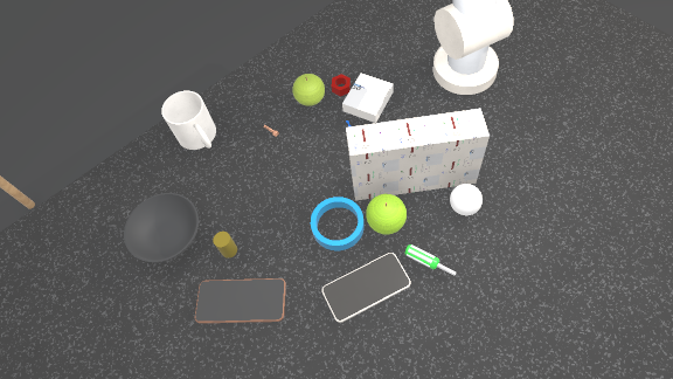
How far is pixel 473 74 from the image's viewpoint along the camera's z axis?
1065 mm

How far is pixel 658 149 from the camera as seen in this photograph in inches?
38.87

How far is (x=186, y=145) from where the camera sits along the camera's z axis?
3.507 feet

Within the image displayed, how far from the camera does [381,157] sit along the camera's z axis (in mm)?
866

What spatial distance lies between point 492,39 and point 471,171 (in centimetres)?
25.5

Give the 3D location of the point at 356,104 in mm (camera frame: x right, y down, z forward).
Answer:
(42, -171, 1063)

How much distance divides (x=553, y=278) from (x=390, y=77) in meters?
0.517

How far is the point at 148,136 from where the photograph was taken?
110.5 centimetres

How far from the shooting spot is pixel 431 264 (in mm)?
902

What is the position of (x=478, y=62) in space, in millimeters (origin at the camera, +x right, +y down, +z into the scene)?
(283, -252, 1038)

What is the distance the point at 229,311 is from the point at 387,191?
34.6 centimetres

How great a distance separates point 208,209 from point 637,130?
839 millimetres

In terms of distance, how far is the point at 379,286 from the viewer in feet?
2.964

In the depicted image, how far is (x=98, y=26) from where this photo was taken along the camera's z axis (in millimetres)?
2273

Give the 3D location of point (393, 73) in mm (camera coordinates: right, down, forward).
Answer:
(122, -251, 1129)

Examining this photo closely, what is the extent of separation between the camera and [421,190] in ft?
3.230
